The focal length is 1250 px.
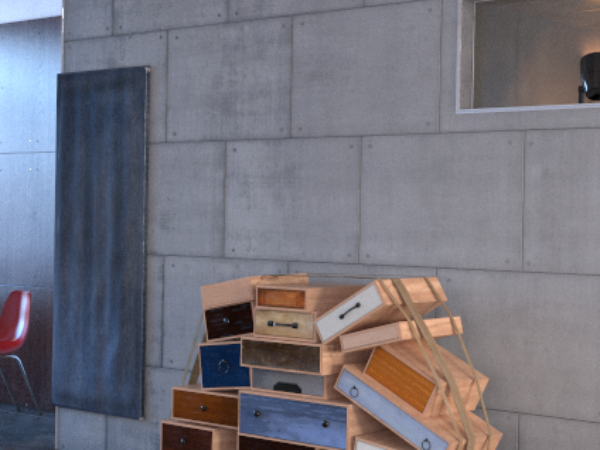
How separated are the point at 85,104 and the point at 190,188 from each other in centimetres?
108

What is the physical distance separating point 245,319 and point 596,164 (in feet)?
6.26

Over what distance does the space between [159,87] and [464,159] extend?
2.28 meters

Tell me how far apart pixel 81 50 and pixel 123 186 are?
3.33ft

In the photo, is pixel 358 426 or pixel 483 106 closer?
pixel 358 426

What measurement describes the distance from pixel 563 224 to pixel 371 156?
121cm

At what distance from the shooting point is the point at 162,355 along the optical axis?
25.5ft

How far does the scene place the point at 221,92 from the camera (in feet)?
24.4

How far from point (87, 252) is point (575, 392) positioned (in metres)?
3.53

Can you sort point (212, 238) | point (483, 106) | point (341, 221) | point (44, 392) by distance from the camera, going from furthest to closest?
point (44, 392), point (212, 238), point (341, 221), point (483, 106)

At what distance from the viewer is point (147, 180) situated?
7840mm

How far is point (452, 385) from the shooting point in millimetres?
5720

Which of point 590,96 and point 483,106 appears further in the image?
point 483,106

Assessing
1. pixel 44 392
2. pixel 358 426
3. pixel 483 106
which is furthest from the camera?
pixel 44 392

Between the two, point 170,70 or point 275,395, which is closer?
point 275,395

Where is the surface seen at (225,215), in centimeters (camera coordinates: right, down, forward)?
(-44, -5, 742)

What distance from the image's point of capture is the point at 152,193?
25.7ft

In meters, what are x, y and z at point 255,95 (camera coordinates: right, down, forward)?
(-0.26, -0.75, 7.28)

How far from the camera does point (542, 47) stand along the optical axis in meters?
6.21

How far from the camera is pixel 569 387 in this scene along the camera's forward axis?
5.99 metres

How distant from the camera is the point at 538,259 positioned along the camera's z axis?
610 cm

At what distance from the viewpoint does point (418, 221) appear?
6553mm

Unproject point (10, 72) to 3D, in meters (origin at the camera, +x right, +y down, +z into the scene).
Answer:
(-2.39, -1.25, 10.36)
